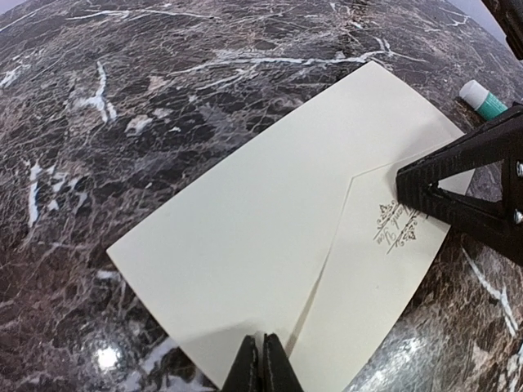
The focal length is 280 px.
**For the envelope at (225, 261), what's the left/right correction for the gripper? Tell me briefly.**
14 millimetres left.

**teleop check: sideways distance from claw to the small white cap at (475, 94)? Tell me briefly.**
Should be 183 millimetres right.

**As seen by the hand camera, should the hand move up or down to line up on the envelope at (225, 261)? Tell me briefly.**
Go up to aim at the envelope at (225, 261).

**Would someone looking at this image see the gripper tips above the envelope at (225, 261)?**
No.

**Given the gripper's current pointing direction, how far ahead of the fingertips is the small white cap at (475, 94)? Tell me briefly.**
The small white cap at (475, 94) is 133 millimetres ahead.

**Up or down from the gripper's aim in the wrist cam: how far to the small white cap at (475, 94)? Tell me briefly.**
Estimate: 95 millimetres up.

